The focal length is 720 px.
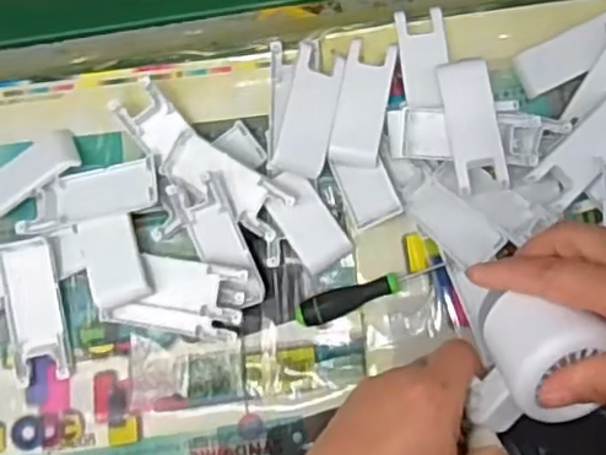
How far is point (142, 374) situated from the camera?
59.3 cm

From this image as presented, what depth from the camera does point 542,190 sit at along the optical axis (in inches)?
21.84

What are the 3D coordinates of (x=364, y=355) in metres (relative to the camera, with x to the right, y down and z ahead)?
(0.049, 0.096, 0.569)

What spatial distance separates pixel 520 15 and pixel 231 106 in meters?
0.247

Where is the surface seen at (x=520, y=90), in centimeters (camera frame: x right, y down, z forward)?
(17.6, -11.1, 55.9)

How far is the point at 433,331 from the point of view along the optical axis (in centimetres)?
56.0

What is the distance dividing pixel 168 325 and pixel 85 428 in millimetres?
93

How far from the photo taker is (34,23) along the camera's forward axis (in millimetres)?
711

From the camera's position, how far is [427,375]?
1.122 feet

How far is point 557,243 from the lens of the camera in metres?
0.338

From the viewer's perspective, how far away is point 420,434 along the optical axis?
323 millimetres

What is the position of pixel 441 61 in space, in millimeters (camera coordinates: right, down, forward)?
(108, -130, 548)

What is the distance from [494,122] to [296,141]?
0.153m

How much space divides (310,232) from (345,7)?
18.9 cm

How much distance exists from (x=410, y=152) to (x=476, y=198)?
0.066 meters

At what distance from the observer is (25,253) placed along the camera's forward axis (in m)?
0.593

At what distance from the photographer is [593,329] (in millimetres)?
316

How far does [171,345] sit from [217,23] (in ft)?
0.840
